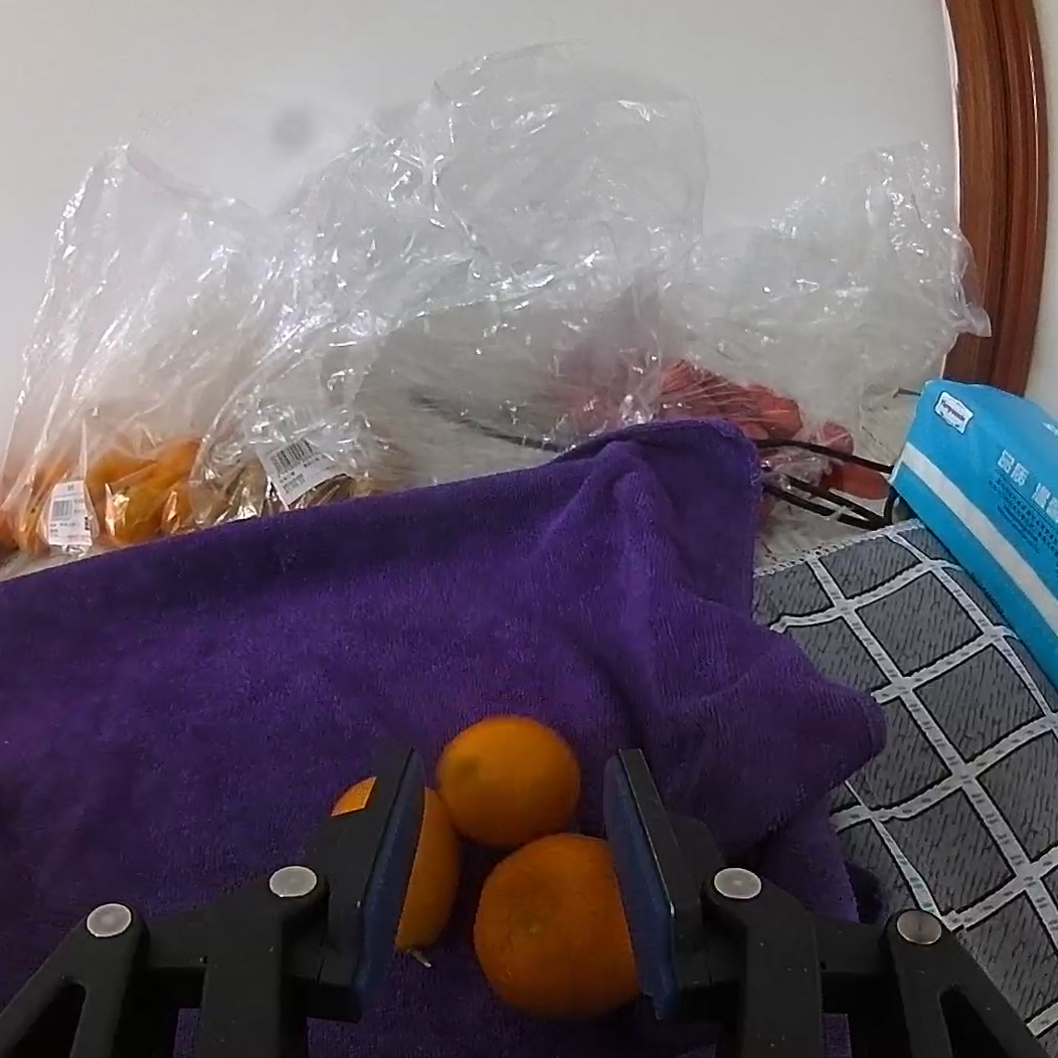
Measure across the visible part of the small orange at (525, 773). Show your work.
Actual size ≈ 3.3 cm
Endpoints: (446, 802), (574, 756)
Apparent size = sqrt((574 - 446)^2 + (802 - 756)^2) = 136 px
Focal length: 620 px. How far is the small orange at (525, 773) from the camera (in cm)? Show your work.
Depth = focal length * actual size / apparent size = 620 * 3.3 / 136 = 15.0 cm
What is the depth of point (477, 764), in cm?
14.3
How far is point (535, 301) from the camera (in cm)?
21.9
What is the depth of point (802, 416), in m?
0.274
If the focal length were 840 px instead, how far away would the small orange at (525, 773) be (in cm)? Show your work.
Depth = focal length * actual size / apparent size = 840 * 3.3 / 136 = 20.4 cm
